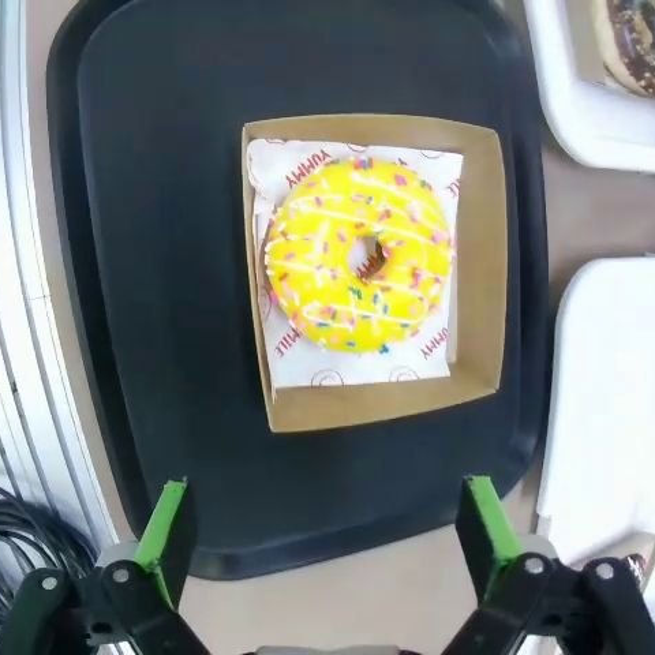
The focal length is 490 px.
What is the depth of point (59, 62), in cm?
19.1
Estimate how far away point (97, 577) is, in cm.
10.0
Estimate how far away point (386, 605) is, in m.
0.321
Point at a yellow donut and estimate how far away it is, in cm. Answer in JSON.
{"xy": [355, 198], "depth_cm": 21.0}
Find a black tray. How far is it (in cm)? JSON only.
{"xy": [154, 82], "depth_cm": 21.3}
